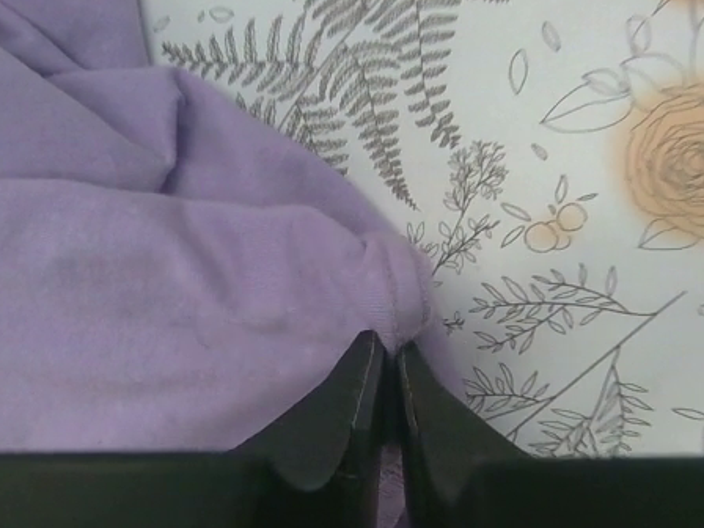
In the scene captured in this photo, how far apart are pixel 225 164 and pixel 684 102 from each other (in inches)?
5.29

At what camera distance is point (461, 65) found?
185 millimetres

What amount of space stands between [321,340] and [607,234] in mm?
90

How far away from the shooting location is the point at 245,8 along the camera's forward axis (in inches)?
8.02

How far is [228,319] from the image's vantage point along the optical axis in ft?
0.524

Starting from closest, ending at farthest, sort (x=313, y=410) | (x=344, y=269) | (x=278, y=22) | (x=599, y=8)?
(x=313, y=410)
(x=344, y=269)
(x=599, y=8)
(x=278, y=22)

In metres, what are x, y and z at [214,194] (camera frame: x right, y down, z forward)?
(-0.041, -0.021, 0.189)

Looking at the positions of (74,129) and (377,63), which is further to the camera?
(377,63)

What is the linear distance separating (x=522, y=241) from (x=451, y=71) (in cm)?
5.6

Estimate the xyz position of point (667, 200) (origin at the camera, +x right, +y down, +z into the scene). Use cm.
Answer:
(9.0, -1.8, 17.0)

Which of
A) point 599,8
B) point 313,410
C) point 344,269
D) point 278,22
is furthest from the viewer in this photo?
point 278,22

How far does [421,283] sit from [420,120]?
0.063 metres

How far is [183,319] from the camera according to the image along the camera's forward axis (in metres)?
0.162

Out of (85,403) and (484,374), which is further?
(484,374)

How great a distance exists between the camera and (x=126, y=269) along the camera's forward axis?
0.166 meters

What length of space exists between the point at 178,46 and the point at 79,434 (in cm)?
12.7

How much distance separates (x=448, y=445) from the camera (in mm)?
81

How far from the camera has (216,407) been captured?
15.8 cm

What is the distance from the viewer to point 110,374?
0.164 meters

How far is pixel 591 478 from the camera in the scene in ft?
0.105

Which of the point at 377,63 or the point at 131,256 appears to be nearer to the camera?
the point at 131,256

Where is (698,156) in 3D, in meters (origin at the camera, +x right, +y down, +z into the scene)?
(0.098, -0.030, 0.167)
